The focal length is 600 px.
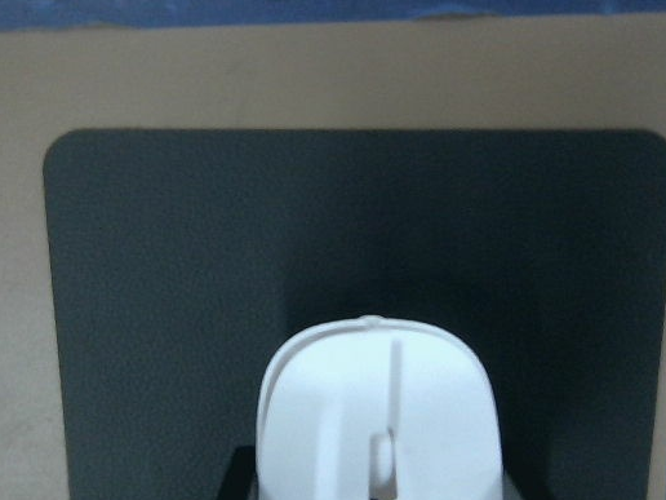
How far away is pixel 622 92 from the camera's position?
155 millimetres

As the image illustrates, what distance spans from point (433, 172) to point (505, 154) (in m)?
0.019

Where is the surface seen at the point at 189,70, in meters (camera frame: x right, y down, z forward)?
(-0.037, -0.046, 0.153)

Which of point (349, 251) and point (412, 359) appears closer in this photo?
point (412, 359)

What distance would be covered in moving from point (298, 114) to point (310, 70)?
0.011m

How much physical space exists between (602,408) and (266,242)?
104 millimetres

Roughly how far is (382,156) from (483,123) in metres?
0.027

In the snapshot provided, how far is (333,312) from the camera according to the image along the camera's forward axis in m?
0.162

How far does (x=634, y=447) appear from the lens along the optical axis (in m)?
0.170

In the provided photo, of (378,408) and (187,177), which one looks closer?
(378,408)

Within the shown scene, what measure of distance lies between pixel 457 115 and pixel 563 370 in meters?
0.075

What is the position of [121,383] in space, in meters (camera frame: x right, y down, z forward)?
(-0.058, 0.037, 0.165)

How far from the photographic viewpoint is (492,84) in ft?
0.507

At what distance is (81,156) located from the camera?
15.6 cm

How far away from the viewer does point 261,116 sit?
15.5cm

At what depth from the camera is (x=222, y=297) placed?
161 millimetres

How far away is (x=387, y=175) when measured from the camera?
15.7 centimetres

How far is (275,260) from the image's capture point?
160 millimetres

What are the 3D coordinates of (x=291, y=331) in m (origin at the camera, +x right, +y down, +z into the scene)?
(-0.011, 0.022, 0.163)

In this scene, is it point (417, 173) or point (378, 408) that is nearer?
point (378, 408)
